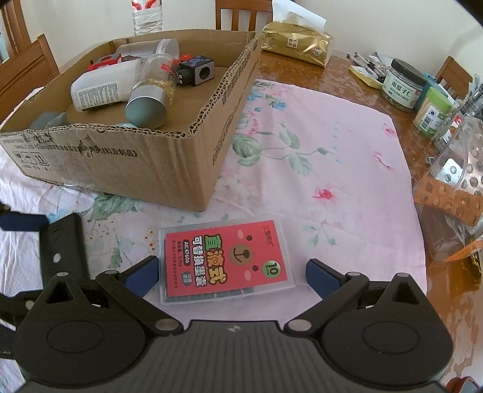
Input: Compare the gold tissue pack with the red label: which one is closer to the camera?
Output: The red label.
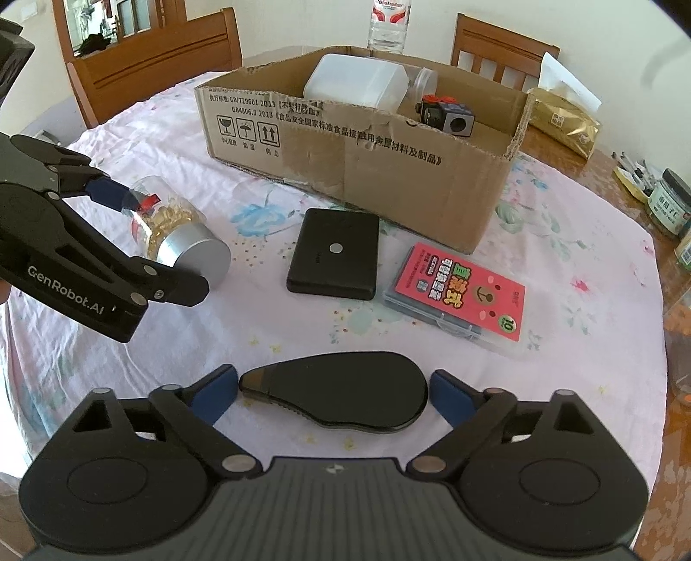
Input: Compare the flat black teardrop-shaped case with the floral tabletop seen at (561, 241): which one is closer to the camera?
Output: The flat black teardrop-shaped case.
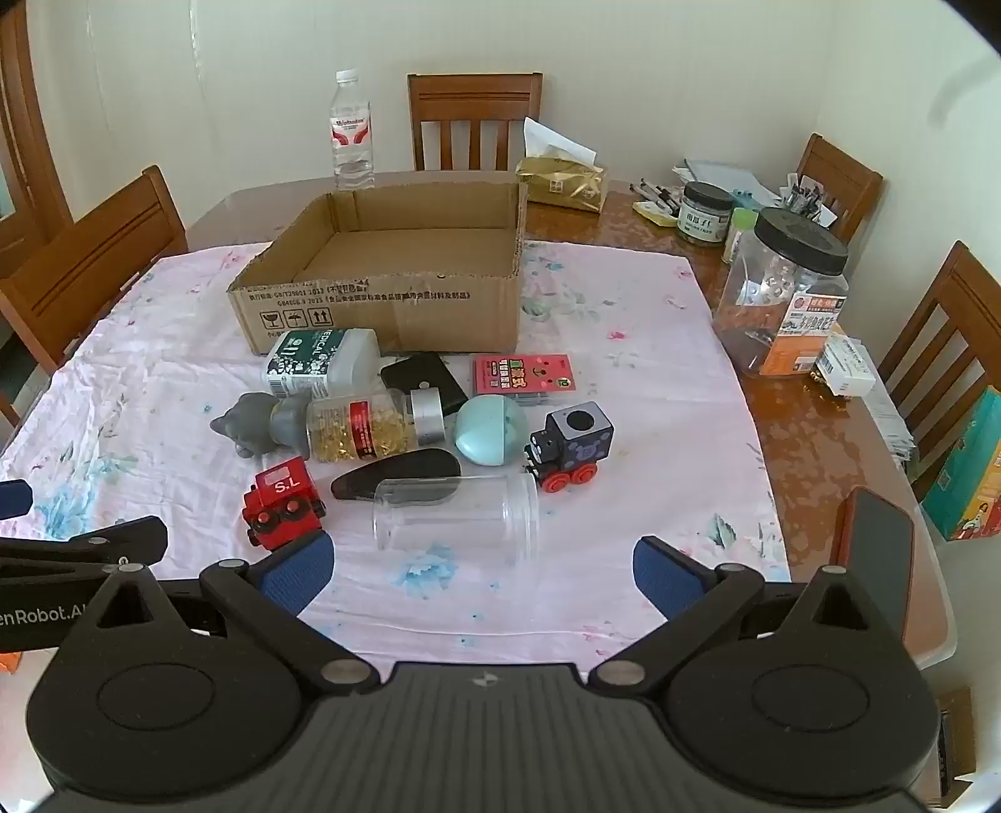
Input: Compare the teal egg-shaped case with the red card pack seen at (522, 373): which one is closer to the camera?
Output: The teal egg-shaped case.
